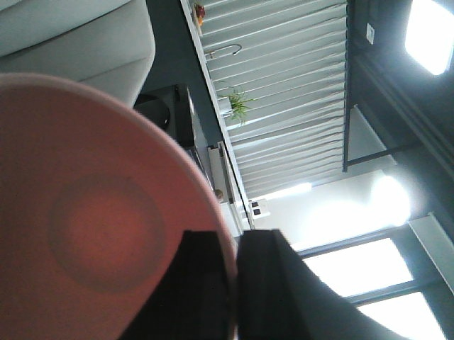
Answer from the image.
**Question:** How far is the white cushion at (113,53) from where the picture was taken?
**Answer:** 97.6 centimeters

